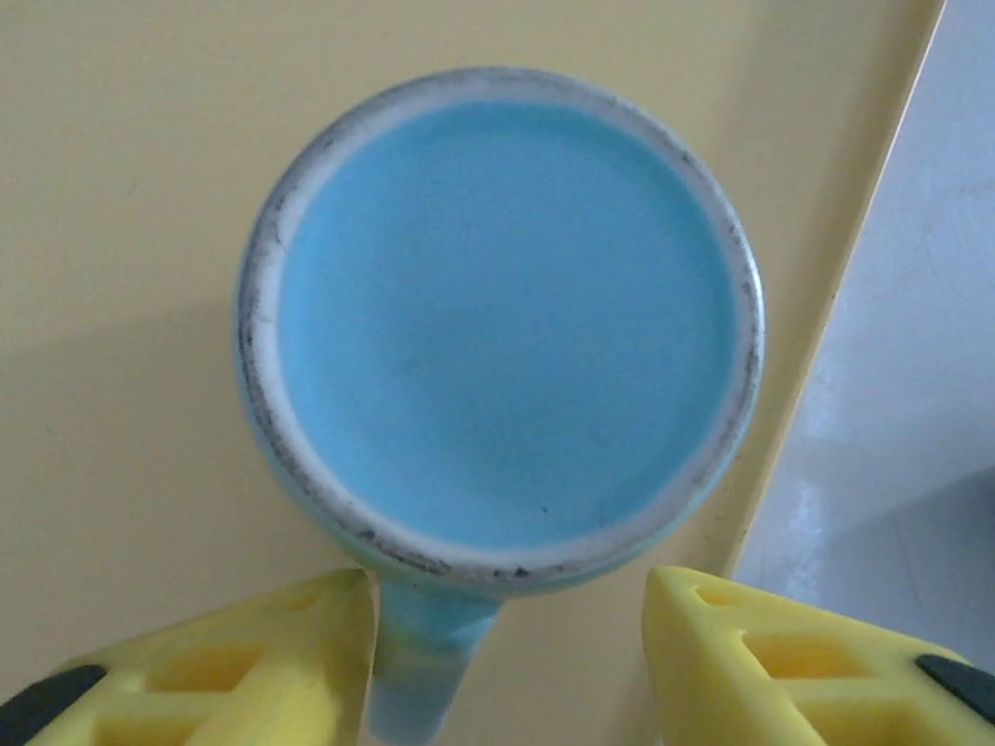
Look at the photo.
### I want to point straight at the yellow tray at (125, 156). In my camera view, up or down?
up

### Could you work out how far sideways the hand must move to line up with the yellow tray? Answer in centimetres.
10.4 to the left

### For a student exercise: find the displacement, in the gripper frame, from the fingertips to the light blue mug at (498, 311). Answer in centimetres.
0.2 to the left, 4.8 up, 0.4 back

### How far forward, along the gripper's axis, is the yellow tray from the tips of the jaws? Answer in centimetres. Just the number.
10.4

